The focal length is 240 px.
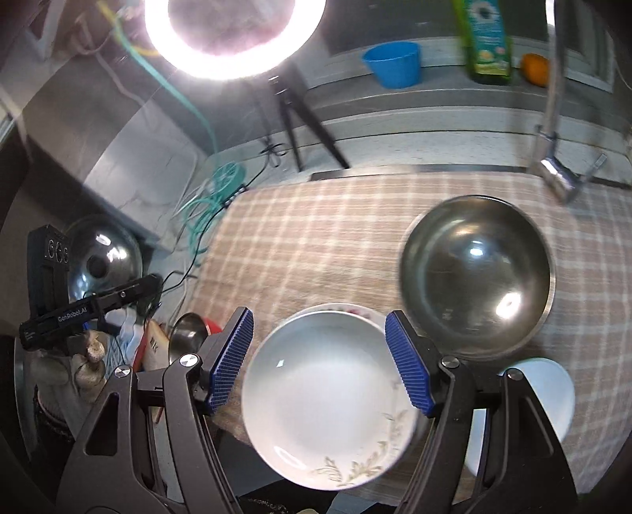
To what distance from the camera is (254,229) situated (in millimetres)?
416

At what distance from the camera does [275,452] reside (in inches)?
7.06

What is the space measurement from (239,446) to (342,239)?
334 millimetres

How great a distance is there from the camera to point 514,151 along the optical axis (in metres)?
0.287

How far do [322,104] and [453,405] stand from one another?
514 mm

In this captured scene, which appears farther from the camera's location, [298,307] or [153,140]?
[153,140]

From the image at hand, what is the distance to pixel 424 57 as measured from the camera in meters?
0.342

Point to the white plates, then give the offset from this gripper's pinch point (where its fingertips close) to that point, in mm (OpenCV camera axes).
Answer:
(327, 399), offset (10, 117, 86)

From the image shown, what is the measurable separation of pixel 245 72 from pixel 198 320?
1.218 feet

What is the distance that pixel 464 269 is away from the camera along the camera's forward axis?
195mm

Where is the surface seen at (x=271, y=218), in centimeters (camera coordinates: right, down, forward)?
(-7.8, -5.3, 40.8)

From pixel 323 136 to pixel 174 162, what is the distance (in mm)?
460

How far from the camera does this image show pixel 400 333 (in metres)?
0.095

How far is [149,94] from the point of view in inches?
17.46

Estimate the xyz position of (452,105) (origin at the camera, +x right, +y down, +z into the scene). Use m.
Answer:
(0.239, -0.255, 0.326)

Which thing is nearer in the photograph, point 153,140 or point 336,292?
point 336,292

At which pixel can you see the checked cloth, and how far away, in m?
(336, 237), 0.330 m

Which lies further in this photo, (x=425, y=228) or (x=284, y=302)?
(x=284, y=302)

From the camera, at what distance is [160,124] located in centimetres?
51.2

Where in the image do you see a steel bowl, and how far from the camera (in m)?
(476, 272), 0.189 m
